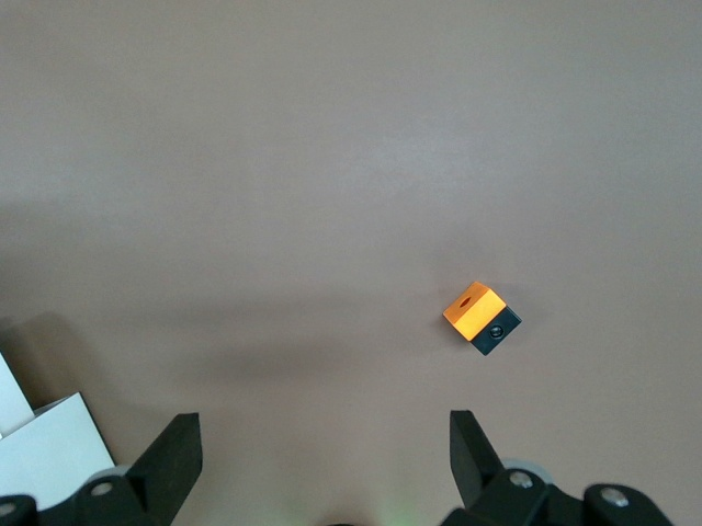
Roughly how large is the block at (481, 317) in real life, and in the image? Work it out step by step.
Physical size ≈ 8.8 cm
Opposite edges: (460, 295), (503, 339)
Size in pixels = √((503 - 460)² + (339 - 295)²) = 62 px
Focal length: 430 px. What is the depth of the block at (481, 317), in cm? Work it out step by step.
Distance from the camera = focal length × physical size / size in pixels = 430 × 8.8 / 62 = 61.0 cm
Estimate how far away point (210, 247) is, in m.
0.644
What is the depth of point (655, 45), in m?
0.603
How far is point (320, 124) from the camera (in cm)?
62.1
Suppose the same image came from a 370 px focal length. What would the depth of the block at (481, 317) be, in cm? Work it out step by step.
Distance from the camera = focal length × physical size / size in pixels = 370 × 8.8 / 62 = 52.5 cm
